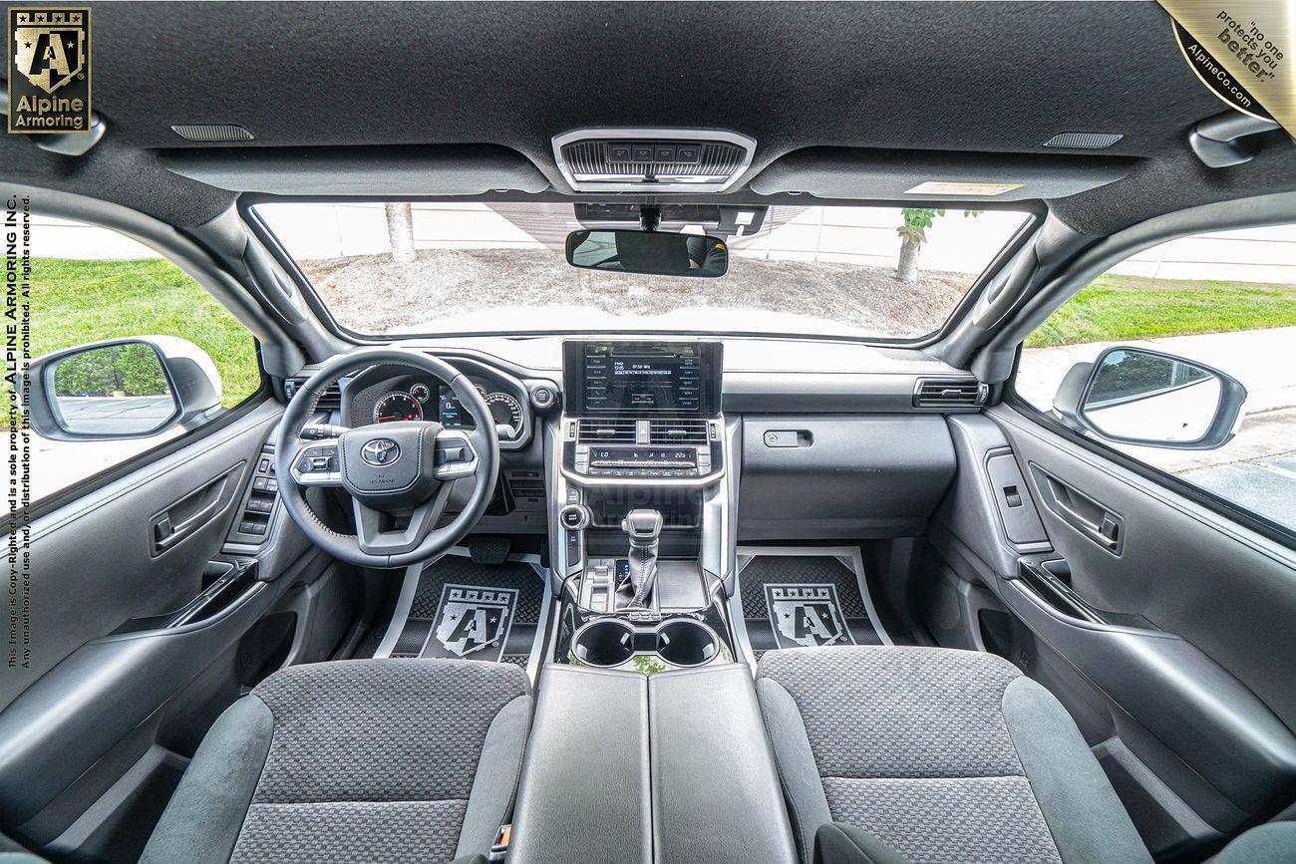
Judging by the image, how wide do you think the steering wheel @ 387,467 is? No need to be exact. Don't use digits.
Thirty-eight centimetres
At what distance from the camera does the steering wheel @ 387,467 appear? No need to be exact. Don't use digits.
One hundred fifteen centimetres
